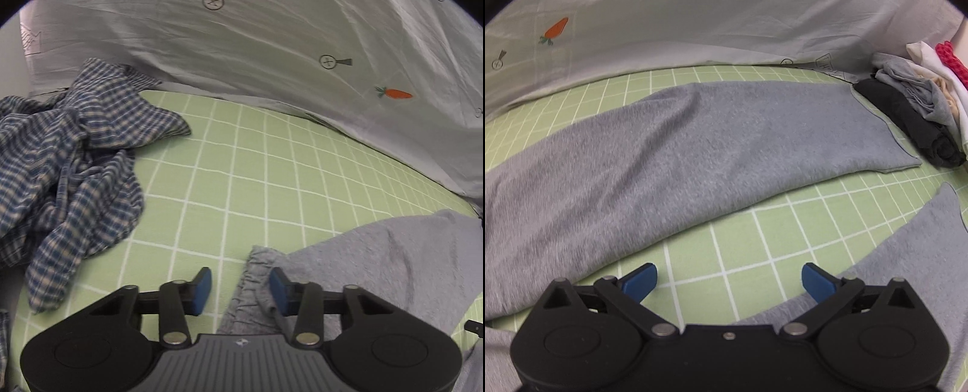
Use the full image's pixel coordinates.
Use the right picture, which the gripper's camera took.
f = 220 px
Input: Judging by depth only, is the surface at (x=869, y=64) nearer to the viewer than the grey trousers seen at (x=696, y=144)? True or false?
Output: False.
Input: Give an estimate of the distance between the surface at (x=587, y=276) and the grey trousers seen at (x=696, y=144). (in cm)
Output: Approximately 16.4 cm.
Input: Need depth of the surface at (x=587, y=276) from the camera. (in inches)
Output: Approximately 5.5 in.
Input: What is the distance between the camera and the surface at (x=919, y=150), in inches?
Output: Approximately 12.9 in.
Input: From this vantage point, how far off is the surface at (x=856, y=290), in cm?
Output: Approximately 7.3 cm.
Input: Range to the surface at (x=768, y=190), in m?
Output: Approximately 0.195 m.
